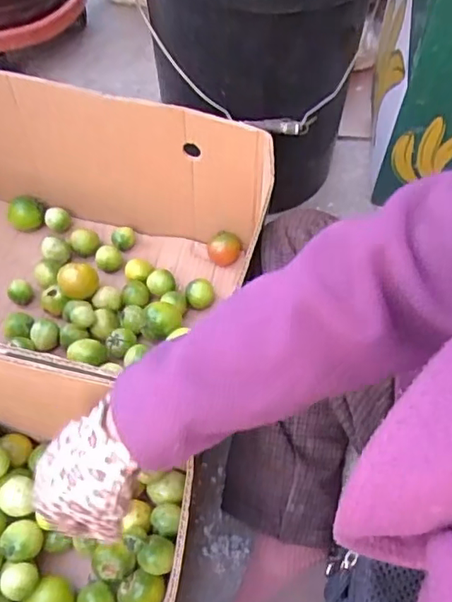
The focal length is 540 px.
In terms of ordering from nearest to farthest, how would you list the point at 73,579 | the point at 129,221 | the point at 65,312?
the point at 73,579
the point at 65,312
the point at 129,221

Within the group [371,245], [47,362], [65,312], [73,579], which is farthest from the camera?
[65,312]

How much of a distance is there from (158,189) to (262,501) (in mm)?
433

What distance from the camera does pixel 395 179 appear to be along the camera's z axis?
2.759ft

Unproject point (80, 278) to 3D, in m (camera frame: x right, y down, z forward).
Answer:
(-0.178, -0.024, 0.696)

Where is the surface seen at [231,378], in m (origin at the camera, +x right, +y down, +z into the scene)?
(0.004, 0.049, 0.330)

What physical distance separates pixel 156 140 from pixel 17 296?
0.269m

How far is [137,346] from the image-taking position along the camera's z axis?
26.02 inches

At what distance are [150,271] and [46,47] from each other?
0.604 metres

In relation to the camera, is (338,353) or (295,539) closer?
(338,353)

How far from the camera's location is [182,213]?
769 millimetres

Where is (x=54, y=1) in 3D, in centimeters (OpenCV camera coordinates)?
(-29.1, -50.9, 102.1)

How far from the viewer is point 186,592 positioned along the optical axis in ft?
1.739

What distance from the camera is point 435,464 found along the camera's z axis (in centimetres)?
17.4

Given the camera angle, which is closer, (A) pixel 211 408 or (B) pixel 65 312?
(A) pixel 211 408

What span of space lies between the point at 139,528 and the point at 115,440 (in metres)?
0.225

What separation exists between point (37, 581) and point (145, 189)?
48.9cm

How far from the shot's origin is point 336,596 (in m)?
0.310

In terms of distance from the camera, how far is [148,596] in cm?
48.8

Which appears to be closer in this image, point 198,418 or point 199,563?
point 198,418

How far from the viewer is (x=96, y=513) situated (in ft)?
1.214

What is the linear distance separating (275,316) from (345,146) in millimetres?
700

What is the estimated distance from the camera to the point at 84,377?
1.474ft
